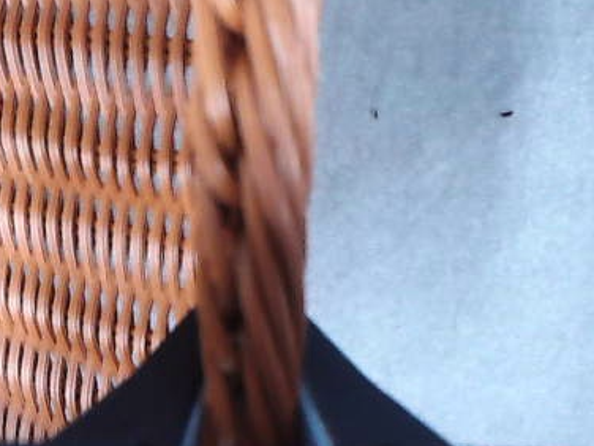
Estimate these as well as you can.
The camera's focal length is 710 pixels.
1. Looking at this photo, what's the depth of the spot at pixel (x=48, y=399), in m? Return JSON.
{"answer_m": 0.199}
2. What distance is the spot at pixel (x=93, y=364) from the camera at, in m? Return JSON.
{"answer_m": 0.190}
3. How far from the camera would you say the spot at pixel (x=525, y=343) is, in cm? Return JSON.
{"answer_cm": 32.7}
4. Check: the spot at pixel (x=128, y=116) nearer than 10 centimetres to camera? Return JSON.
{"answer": false}
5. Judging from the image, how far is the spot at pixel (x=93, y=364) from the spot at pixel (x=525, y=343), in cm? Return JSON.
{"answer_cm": 20.7}
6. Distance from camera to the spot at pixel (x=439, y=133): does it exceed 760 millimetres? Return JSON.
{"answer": false}
